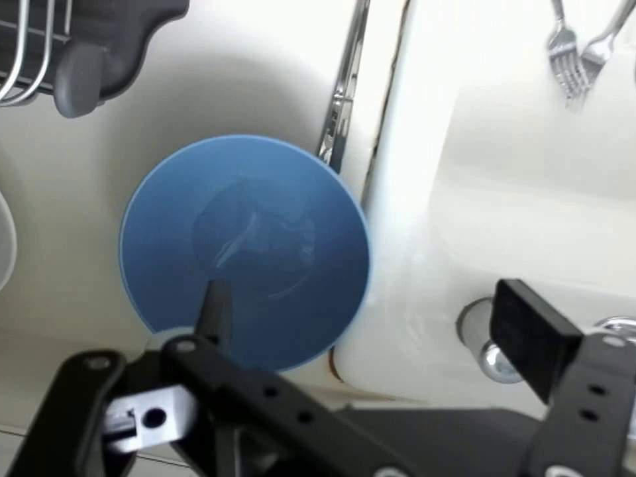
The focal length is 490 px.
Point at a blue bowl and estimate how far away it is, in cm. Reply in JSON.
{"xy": [282, 325], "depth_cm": 37.3}
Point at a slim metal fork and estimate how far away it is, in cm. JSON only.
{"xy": [564, 49], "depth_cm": 48.2}
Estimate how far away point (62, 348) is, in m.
0.433
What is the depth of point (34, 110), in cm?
37.1
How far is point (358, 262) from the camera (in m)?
0.333
